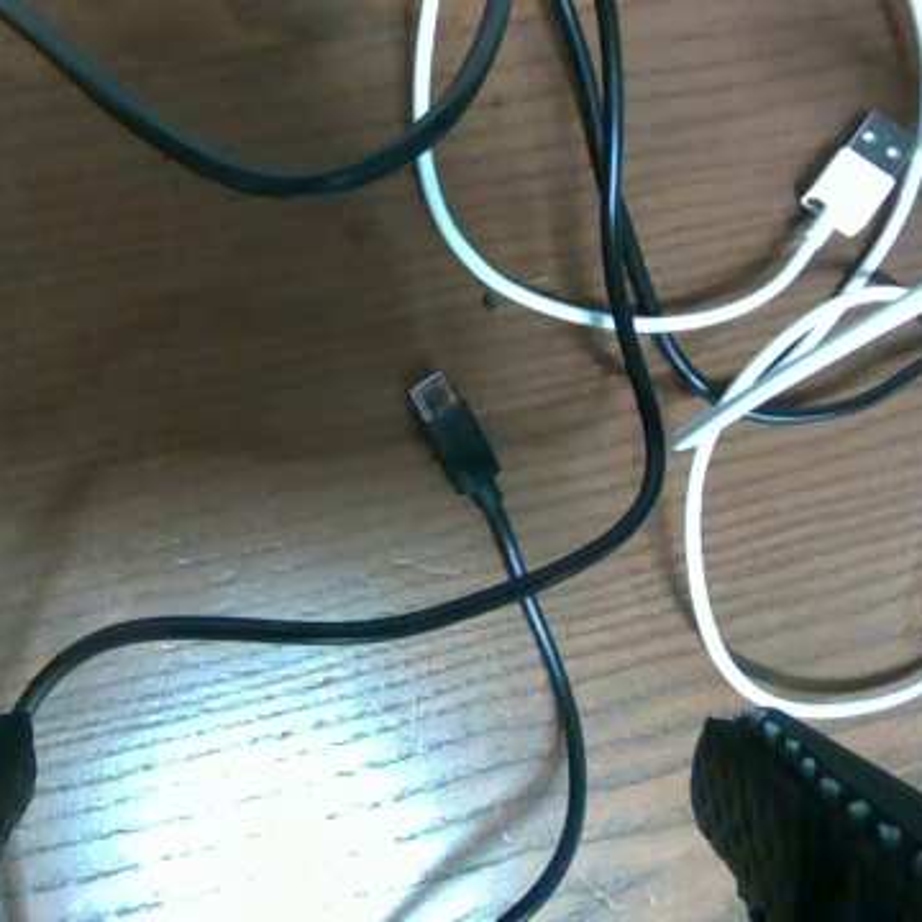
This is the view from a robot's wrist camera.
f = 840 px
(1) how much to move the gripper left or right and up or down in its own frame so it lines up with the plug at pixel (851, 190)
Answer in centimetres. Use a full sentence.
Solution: The sideways and vertical offset from the gripper's axis to the plug at pixel (851, 190) is 10.4 cm to the right and 4.7 cm up.
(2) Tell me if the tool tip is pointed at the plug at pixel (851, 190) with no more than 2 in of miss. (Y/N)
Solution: N
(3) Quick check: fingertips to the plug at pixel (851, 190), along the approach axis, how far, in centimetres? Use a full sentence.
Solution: The gripper's remaining advance to be level with the plug at pixel (851, 190) is 11.4 cm.
